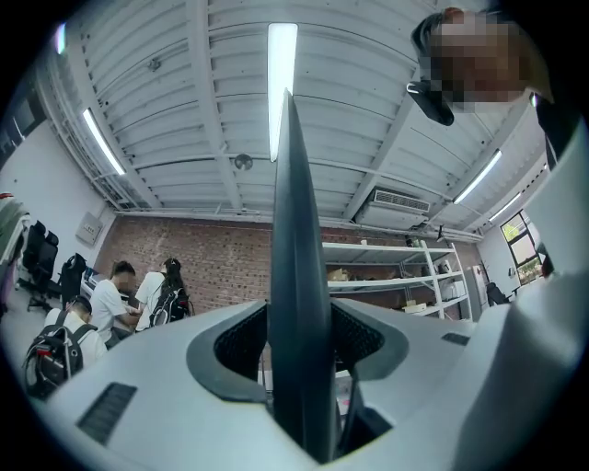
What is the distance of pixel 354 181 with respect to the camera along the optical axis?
1.967 m

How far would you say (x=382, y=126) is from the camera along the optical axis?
1.210 m

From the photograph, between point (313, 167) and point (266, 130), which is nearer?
point (266, 130)

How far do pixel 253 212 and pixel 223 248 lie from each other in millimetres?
781

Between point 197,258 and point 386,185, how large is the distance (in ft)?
10.657

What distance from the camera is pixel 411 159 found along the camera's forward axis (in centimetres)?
148.9

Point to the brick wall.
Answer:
(212, 267)

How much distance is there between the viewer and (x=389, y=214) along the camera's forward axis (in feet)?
6.858

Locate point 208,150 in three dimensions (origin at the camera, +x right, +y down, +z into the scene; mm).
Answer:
(-1170, -1132, 1529)

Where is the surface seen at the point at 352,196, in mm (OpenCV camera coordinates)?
(989, -645, 2233)

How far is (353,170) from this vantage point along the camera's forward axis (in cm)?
180.7

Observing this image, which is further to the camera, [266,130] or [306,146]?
[306,146]

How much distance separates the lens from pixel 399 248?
1.575 metres

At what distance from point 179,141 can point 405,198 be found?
3.448m

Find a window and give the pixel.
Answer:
(525, 246)

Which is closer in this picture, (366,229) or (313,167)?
(313,167)

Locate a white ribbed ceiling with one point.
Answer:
(185,101)

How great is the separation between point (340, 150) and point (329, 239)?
1.368m

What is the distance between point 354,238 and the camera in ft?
7.708

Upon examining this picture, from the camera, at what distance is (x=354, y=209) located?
7.308 ft
